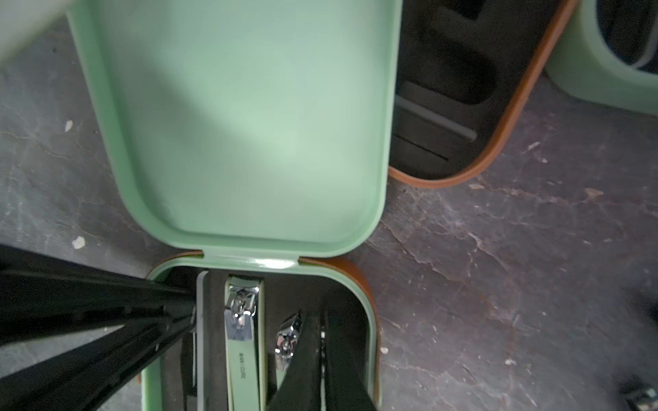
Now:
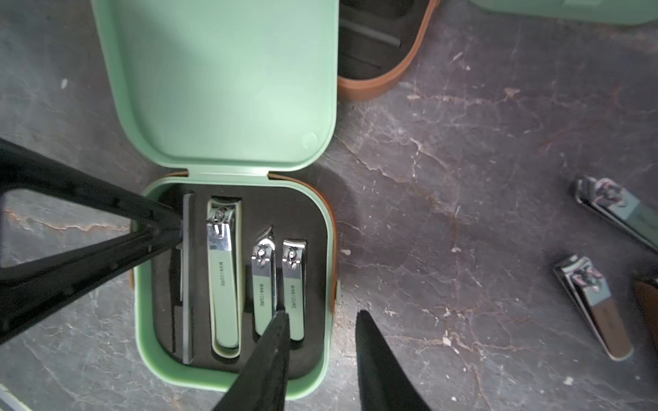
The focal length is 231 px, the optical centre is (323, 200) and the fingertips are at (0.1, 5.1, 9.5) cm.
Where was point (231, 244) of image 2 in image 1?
[253, 330]
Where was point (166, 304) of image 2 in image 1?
[178, 394]
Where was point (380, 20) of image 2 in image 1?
[451, 103]
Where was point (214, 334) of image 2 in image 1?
out of view
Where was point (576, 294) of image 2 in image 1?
out of view
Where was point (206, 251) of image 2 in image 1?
[223, 338]
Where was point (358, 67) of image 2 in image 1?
[419, 155]
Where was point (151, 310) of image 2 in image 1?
[160, 399]
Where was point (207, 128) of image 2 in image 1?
[228, 203]
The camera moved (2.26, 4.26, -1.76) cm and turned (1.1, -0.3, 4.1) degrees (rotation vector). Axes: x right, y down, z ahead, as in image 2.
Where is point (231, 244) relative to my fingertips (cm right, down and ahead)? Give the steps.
In image 1: (253, 330)
Lens distortion: small
Without the rotation = (253, 330) rotated by (-1.1, 0.3, -4.1) degrees = (263, 340)
Shift in y = 340 − 244 = 96 px
Pixels from centre = 340 − 200 = 140 px
Depth = (focal length × move down − pixels from centre × move ahead) ÷ shift = (231 × 4.26 − 140 × (-1.76)) ÷ 96 = (984.06 − (-246.4)) ÷ 96 = 1230.46 ÷ 96 = 12.8 cm
Right of the camera = (x − centre x) × depth ÷ focal length = (231 − 323) × 12.8 ÷ 231 = -5.1 cm
Down from the camera = (y − centre y) × depth ÷ focal length = (244 − 200) × 12.8 ÷ 231 = 2.4 cm
From the fingertips = (right, down, depth) − fingertips = (-5.1, 2.4, 12.8) − (0.1, 5.1, 9.5) = (-5.2, -2.7, 3.3) cm
Between the fingers? no
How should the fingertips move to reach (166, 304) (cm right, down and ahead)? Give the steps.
In image 1: (178, 394)
Lens distortion: small
Without the rotation = (178, 394) rotated by (-1.1, 0.3, -4.1) degrees = (192, 411)
Shift in y = 411 − 304 = 107 px
Pixels from centre = 411 − 200 = 211 px
Depth = (focal length × move down − pixels from centre × move ahead) ÷ shift = (231 × 4.26 − 211 × (-1.76)) ÷ 107 = (984.06 − (-371.36)) ÷ 107 = 1355.42 ÷ 107 = 12.7 cm
Right of the camera ≈ -8.6 cm
Down from the camera ≈ 5.4 cm
From the fingertips = (right, down, depth) − fingertips = (-8.6, 5.4, 12.7) − (0.1, 5.1, 9.5) = (-8.7, 0.3, 3.2) cm
Between the fingers? no
